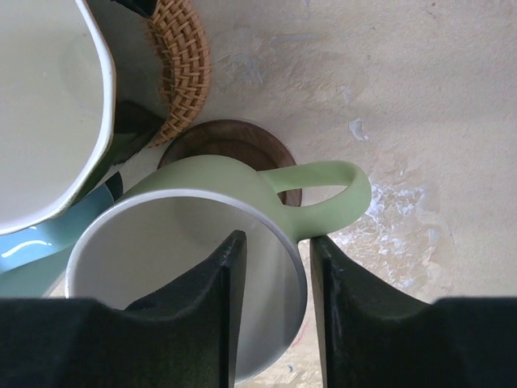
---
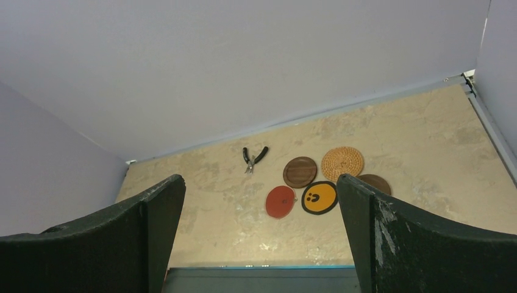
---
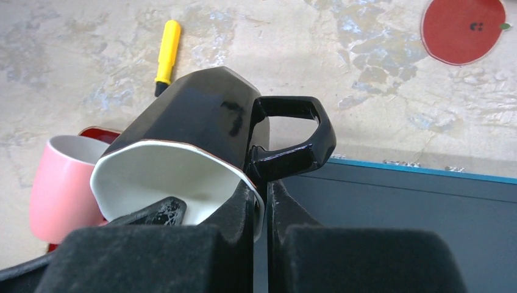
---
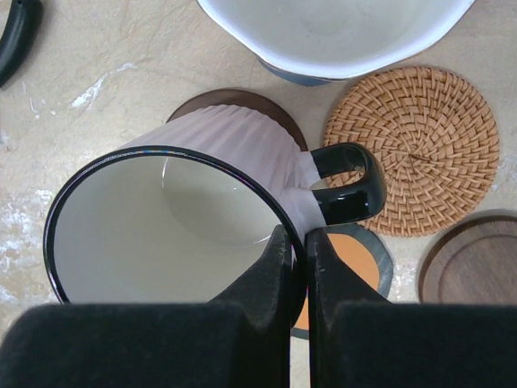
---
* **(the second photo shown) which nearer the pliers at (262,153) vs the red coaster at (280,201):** red coaster
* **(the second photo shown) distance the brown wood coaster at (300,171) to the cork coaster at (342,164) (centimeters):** 10.6
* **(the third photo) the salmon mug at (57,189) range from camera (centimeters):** 26.0
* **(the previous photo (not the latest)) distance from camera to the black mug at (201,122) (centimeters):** 11.9
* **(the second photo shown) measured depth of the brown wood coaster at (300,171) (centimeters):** 67.4
